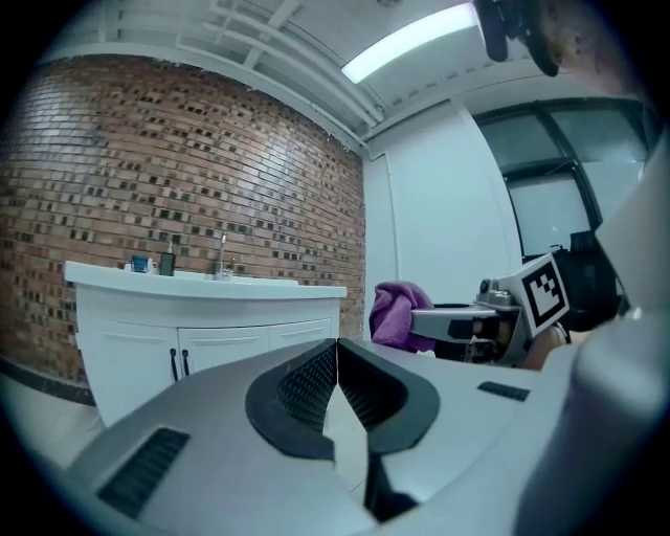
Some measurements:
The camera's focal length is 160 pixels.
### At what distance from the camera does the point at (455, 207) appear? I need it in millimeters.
1050 mm.

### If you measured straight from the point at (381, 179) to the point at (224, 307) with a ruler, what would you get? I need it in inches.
72.8 in.

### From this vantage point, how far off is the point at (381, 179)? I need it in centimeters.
163.4 cm.

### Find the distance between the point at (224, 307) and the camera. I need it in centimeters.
41.1 cm.

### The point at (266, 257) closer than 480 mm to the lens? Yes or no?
No.

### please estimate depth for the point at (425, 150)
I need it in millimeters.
1250 mm.

